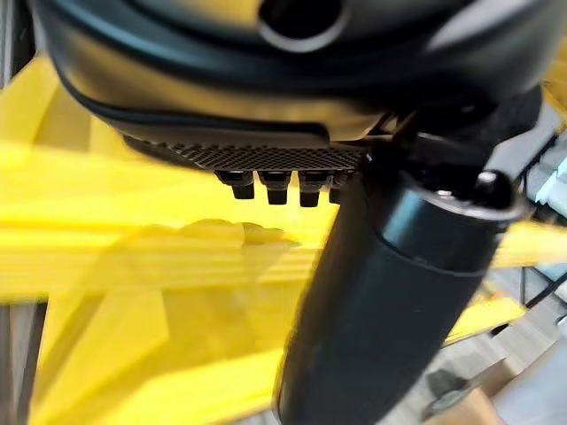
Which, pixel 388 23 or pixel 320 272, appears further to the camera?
pixel 320 272

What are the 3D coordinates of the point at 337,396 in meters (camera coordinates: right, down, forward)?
(0.011, 0.045, 0.070)

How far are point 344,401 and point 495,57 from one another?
81 millimetres

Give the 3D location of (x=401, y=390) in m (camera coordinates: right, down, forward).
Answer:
(0.026, 0.041, 0.065)

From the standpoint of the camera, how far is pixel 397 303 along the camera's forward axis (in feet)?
0.173

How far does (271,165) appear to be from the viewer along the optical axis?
91mm

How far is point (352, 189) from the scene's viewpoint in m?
0.062

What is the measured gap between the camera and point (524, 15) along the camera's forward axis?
0.037 m

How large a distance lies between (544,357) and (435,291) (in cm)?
88.7

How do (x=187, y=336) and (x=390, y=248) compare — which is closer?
(x=390, y=248)

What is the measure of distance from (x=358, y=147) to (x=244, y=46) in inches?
1.37

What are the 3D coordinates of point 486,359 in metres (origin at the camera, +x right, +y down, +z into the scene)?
(0.685, 0.483, 0.945)

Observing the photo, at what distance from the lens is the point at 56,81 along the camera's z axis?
27.5 centimetres

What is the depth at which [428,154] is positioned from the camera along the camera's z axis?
0.159 feet

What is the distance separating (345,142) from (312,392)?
0.066 meters

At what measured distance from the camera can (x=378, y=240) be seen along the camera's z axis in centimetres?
5.1

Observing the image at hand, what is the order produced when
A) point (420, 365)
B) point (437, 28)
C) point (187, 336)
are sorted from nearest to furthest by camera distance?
point (437, 28), point (420, 365), point (187, 336)

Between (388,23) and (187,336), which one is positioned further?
(187,336)

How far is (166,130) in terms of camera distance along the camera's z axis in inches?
2.35

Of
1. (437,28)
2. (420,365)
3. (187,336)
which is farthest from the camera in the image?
(187,336)

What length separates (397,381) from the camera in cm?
6.3

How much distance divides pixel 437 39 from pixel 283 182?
0.097 m

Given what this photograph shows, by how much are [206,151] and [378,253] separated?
57mm
